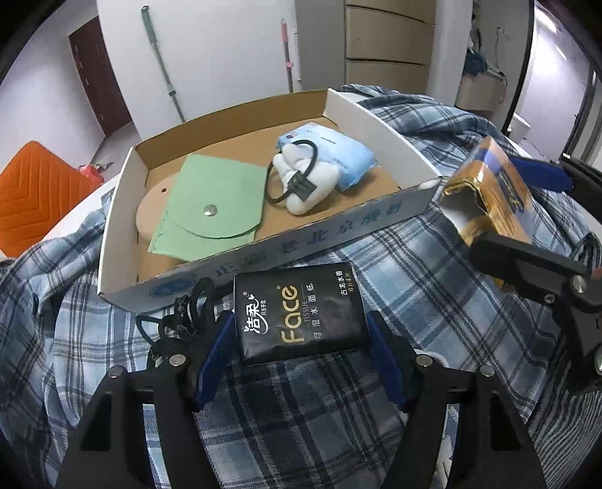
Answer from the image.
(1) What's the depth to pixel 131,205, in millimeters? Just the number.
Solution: 165
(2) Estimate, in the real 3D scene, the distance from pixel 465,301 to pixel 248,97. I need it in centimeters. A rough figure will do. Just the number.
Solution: 135
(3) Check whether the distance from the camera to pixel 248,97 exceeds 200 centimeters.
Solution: No
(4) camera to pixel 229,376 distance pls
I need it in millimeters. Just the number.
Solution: 114
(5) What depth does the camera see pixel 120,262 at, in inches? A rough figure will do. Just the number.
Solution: 5
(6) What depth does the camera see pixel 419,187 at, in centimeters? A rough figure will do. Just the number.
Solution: 13
